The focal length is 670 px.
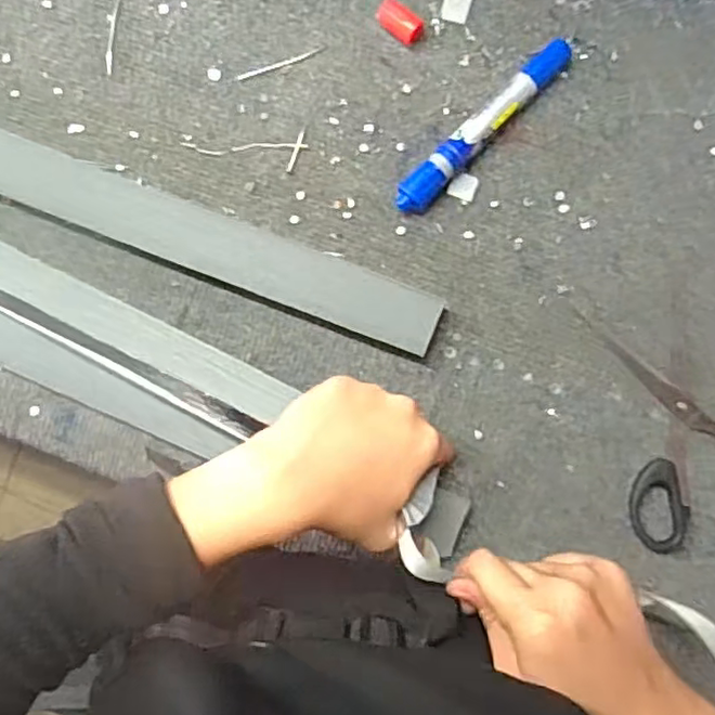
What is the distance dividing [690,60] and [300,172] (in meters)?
0.245

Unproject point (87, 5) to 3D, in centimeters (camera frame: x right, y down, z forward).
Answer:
(-18.1, -23.4, 42.3)

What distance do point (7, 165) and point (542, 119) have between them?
0.349m

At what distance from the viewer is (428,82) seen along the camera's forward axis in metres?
0.428

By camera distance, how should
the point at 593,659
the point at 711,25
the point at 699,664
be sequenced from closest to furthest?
the point at 593,659
the point at 699,664
the point at 711,25

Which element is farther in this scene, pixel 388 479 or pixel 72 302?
pixel 72 302

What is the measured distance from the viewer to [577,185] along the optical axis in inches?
16.93

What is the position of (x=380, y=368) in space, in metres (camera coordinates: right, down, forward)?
(0.013, 0.006, 0.435)

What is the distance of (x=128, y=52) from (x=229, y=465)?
0.288 m

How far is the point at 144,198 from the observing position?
42.8 cm

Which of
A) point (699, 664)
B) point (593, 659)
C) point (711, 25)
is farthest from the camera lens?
point (711, 25)

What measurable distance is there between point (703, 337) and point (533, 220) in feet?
0.407

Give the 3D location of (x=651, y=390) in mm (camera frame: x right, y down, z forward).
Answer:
(176, 19, 433)

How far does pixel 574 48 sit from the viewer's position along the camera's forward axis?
16.70 inches

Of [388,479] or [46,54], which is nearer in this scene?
[388,479]

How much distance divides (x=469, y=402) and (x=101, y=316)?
0.768 ft

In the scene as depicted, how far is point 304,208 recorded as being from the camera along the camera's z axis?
1.417 ft

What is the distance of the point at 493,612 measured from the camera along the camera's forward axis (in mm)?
343

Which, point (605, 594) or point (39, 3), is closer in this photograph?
point (605, 594)

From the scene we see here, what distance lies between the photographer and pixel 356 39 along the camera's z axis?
1.399 feet

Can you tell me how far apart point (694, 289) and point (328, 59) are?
268 millimetres

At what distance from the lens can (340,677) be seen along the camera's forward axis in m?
0.301

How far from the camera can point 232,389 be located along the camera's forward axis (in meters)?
0.387
